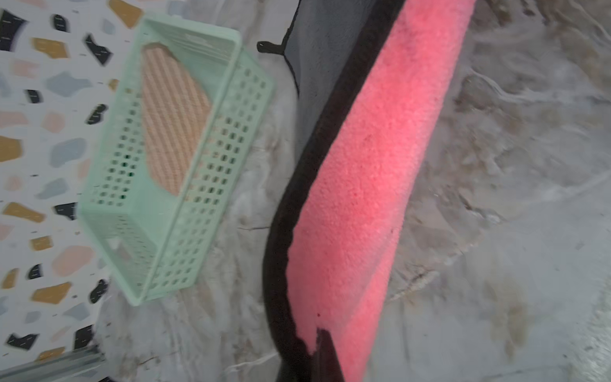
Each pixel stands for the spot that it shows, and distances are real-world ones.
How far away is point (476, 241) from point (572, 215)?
6.9cm

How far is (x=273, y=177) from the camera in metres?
0.354

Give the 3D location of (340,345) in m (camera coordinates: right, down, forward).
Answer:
(0.011, 0.047, 0.085)

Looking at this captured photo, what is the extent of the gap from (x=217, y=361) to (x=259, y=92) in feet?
1.114

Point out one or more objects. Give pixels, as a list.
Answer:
- dishcloth (378, 154)

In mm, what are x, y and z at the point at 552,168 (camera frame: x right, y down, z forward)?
(203, -18, 210)

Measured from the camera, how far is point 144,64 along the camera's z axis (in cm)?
41.2

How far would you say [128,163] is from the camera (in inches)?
18.73

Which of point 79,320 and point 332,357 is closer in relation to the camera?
point 332,357

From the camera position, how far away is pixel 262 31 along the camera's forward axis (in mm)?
405

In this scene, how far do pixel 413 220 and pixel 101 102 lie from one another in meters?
0.541

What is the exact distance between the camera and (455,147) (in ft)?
0.816

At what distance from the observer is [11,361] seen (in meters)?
0.469

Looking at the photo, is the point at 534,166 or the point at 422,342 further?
the point at 422,342

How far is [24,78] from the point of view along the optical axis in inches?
15.47

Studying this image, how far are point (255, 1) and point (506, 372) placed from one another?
1.746 feet

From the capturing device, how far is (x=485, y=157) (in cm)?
23.4

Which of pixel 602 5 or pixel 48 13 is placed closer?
pixel 602 5
